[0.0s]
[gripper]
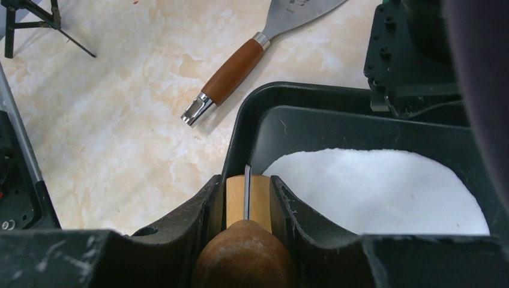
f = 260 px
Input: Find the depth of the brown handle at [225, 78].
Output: 26.7 centimetres
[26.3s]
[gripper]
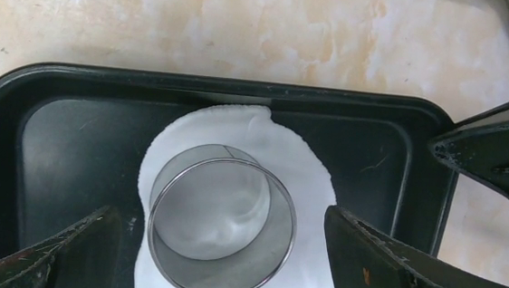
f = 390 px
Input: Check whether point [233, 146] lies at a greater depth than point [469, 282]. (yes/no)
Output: Yes
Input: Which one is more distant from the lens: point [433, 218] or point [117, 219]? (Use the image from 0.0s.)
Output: Point [117, 219]
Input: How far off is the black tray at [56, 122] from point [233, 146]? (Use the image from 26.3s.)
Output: 8.6 centimetres
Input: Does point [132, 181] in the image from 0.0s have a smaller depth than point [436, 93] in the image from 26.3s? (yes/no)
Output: No
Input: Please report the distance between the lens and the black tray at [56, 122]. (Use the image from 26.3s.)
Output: 17.9 centimetres
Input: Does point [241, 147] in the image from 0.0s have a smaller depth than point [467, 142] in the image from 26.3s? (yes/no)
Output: No
